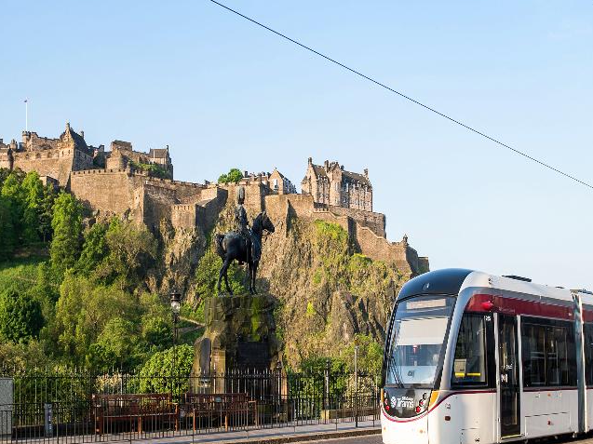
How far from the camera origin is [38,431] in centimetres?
1904

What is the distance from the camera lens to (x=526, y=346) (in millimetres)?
16169

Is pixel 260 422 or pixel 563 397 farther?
pixel 260 422

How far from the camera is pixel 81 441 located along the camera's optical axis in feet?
60.2

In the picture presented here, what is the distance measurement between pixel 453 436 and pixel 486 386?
1.09 meters

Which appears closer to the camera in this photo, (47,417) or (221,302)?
(47,417)

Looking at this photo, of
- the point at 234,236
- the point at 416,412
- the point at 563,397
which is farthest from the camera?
the point at 234,236

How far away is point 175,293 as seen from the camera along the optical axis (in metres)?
27.0

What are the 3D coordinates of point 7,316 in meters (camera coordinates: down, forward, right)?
(8.24, 76.09, -25.28)

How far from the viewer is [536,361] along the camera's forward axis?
16.4 metres

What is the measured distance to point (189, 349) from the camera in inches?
2079

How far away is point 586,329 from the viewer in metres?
18.5

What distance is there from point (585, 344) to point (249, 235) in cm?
1028

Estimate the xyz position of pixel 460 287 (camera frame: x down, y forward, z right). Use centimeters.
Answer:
(115, 1504, 289)

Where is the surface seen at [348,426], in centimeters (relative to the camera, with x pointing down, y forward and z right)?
(542, 2275, 138)

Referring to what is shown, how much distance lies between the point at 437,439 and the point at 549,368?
12.4 feet

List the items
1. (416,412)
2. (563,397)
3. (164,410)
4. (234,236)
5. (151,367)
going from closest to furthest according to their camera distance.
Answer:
(416,412) < (563,397) < (164,410) < (234,236) < (151,367)

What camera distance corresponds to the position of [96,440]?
18557mm

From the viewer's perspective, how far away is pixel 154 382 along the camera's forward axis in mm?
43610

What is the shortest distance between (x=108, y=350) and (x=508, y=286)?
63.8m

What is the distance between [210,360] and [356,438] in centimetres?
489

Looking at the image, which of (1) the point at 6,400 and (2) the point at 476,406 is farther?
(1) the point at 6,400

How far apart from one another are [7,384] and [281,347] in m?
8.82
